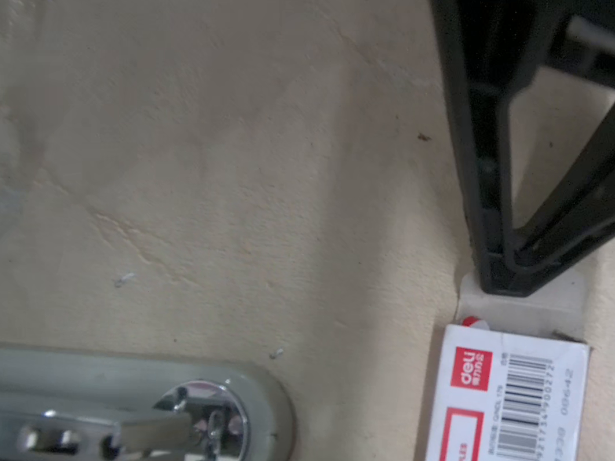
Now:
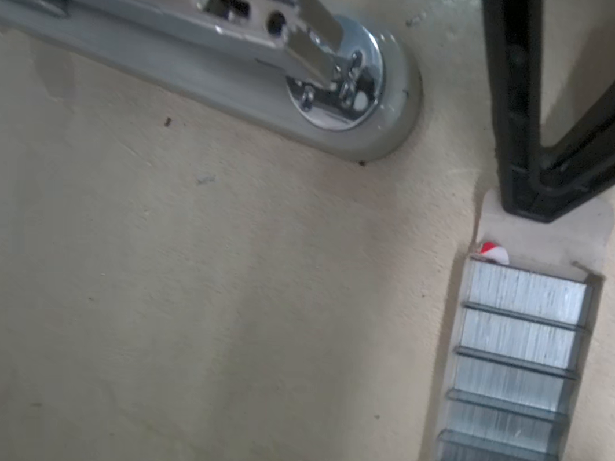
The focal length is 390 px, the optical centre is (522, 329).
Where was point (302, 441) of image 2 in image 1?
out of view
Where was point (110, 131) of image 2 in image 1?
out of view
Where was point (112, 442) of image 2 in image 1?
out of view
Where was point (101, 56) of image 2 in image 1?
out of view
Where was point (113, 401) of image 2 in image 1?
out of view
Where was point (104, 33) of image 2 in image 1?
out of view
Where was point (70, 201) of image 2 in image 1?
out of view
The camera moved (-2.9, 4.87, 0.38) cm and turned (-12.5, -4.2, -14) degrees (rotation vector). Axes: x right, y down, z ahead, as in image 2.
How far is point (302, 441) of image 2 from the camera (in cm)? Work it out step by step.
In image 1: out of view, so can't triangulate
Estimated depth ≈ 13.0 cm
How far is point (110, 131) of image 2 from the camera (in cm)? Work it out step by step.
In image 1: out of view, so can't triangulate
Estimated depth ≈ 12.5 cm
